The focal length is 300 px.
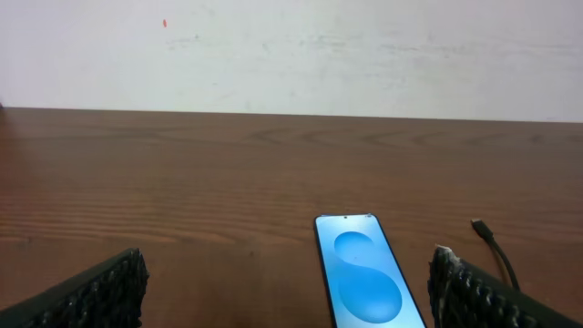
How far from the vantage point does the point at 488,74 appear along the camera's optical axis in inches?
22.25

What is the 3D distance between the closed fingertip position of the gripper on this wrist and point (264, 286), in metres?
0.196

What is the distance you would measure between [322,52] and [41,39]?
490mm

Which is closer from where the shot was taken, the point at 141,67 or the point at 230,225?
the point at 230,225

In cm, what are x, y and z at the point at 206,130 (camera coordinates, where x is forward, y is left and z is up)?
(53.0, 15.7, 6.1)

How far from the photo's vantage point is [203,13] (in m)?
0.493

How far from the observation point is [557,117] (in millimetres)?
621

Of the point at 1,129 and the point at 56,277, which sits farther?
the point at 1,129

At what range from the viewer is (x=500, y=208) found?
38.2 centimetres

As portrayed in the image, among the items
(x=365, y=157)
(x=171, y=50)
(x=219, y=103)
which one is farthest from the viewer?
(x=219, y=103)

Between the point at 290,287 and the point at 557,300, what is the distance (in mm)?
247

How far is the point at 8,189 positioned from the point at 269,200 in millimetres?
329

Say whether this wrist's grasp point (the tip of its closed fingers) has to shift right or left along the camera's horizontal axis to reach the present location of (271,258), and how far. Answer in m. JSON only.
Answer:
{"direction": "left", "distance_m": 0.021}

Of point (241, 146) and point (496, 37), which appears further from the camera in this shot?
point (496, 37)

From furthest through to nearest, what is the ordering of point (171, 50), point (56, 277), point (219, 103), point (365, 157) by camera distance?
point (219, 103)
point (171, 50)
point (365, 157)
point (56, 277)

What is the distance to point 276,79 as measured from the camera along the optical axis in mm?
555

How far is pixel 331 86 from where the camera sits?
566mm

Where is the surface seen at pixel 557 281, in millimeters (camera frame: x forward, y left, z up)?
(288, -259, -115)

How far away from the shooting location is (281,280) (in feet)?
0.916

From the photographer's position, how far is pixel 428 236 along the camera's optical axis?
334 millimetres

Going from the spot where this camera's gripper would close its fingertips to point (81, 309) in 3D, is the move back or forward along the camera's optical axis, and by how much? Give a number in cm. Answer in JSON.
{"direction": "back", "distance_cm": 2.8}

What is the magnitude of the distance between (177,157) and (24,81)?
0.362 metres

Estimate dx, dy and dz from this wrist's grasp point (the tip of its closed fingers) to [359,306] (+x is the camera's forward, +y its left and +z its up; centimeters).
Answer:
(15.8, -5.7, -8.8)

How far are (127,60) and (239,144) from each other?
10.25 inches

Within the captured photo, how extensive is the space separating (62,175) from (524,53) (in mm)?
794

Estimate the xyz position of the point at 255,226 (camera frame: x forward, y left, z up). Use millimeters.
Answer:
(337, 44, -70)

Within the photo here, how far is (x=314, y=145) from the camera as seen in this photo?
1.646 ft
